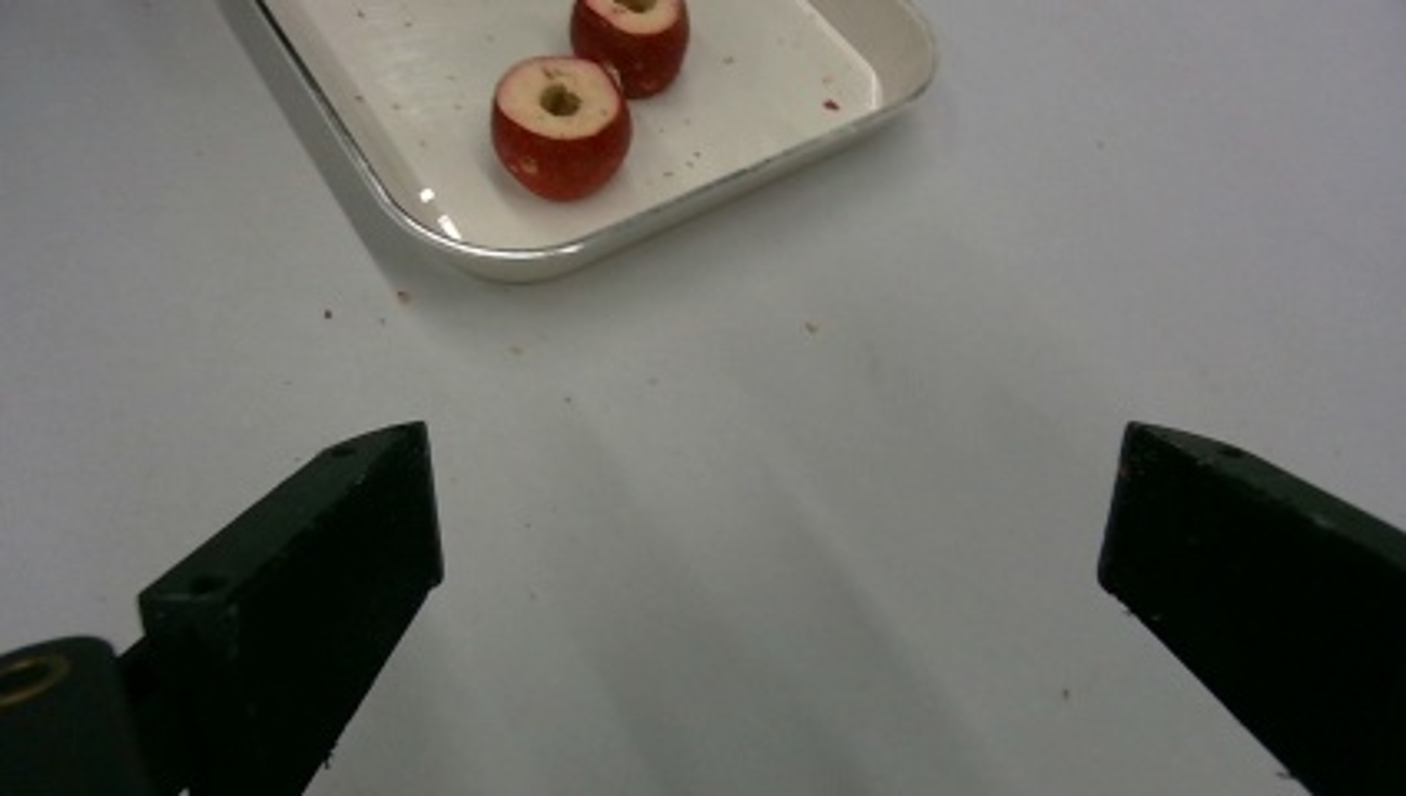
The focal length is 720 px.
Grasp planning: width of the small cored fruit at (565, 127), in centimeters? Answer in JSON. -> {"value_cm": 3.0}
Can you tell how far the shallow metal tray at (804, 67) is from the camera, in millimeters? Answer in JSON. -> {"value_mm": 202}
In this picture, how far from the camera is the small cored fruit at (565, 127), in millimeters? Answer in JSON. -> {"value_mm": 151}
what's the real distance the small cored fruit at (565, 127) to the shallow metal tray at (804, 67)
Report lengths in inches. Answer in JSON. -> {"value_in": 3.3}
